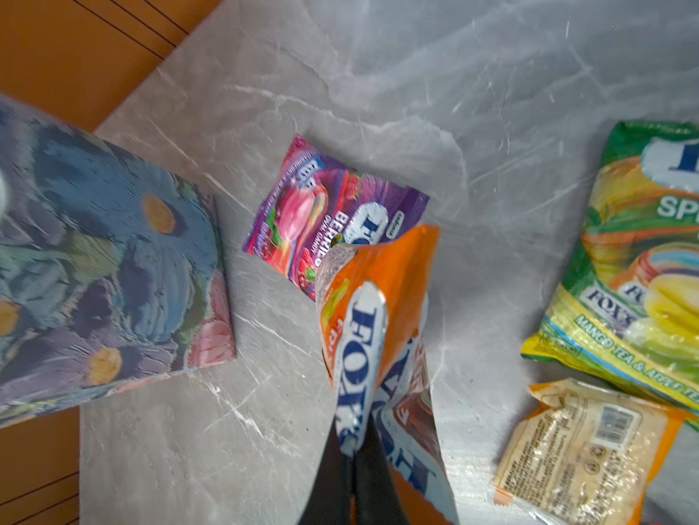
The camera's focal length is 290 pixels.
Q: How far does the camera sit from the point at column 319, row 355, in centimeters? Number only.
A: 30
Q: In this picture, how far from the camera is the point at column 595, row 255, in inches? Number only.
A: 7
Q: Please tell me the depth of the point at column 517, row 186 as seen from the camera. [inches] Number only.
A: 9
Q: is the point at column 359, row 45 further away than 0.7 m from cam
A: no
